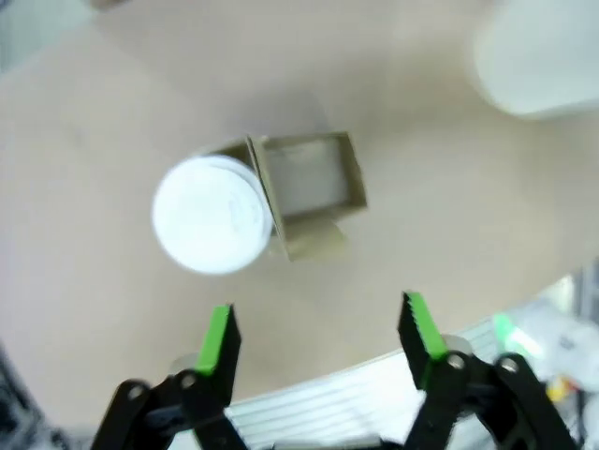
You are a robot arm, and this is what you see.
The brown cardboard carrier @ x=314, y=183 has a depth from the camera of 41.9cm.
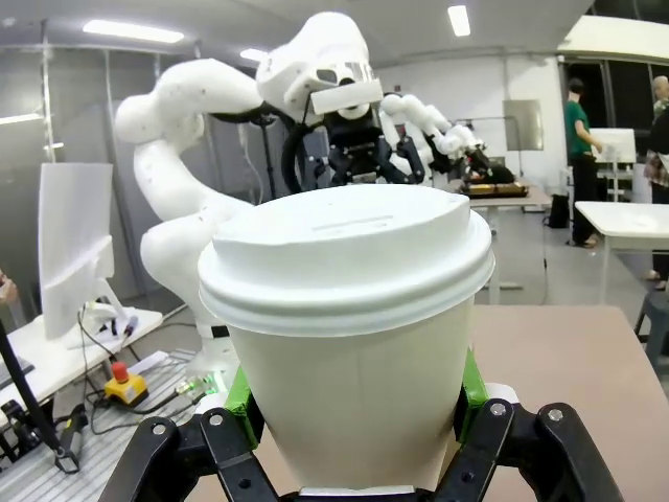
The cup @ x=350, y=303 has a depth from the camera of 7.3cm.
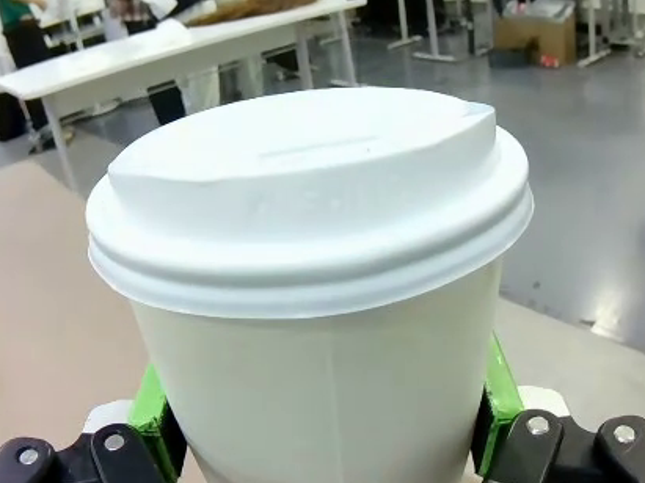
The surface at x=408, y=203 has a depth from the camera of 7.6cm.
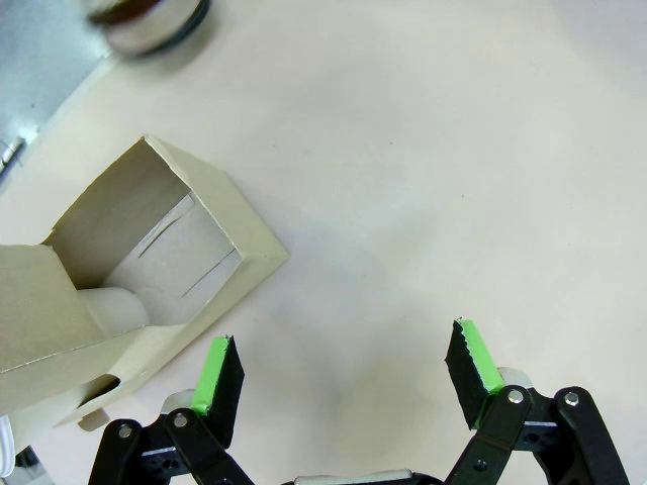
The carrier @ x=153, y=254 has a depth from the camera of 25.9cm.
